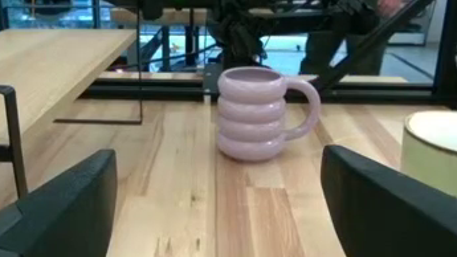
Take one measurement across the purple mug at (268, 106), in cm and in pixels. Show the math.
True size ≈ 12.0 cm
Edge pixels: (268, 69), (268, 159)
Size in pixels = 159 − 69 = 90 px
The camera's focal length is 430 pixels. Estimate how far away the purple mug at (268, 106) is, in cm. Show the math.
Distance from the camera = focal length × true size / size in pixels = 430 × 12.0 / 90 = 57.3 cm
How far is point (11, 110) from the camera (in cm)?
24.3
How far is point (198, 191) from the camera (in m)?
0.48
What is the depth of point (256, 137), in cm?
53.3
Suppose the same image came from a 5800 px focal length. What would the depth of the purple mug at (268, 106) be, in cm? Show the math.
Distance from the camera = focal length × true size / size in pixels = 5800 × 12.0 / 90 = 773.3 cm
